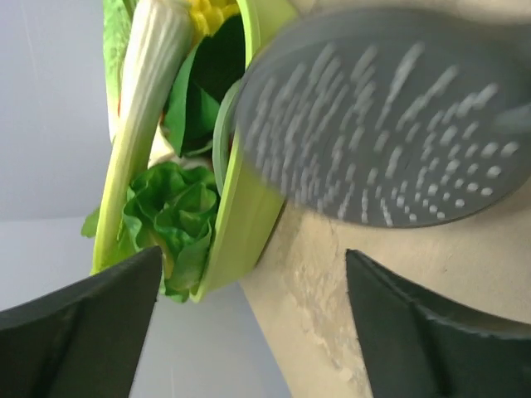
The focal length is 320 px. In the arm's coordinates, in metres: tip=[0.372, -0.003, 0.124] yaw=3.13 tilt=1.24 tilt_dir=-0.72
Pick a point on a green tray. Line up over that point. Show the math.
Green tray: pixel (250, 206)
Where the gripper would land: (420, 230)
Gap right in the image ≈ -0.130 m
Gap up in the image ≈ -0.005 m (measured in the arm's xy plane; from this camera angle, the point appears above the landing spot)
Image right, in the arm's axes = (cos(yaw), sin(yaw)) = (cos(3.13), sin(3.13)) = (-1.000, 0.012)
Image up, in the arm's axes = (-sin(yaw), cos(yaw)) = (-0.012, -1.000)
Move = gap right * image right + gap up * image up = -0.130 * (-1.000, 0.012) + (-0.005) * (-0.012, -1.000) = (0.130, 0.003) m
Goal = tip + move = (0.372, -0.003) + (0.130, 0.003) = (0.502, 0.000) m
Distance to move = sqrt(0.130^2 + 0.003^2) = 0.130 m
Already lined up (within 0.02 m)? 0.130 >= 0.02, so no
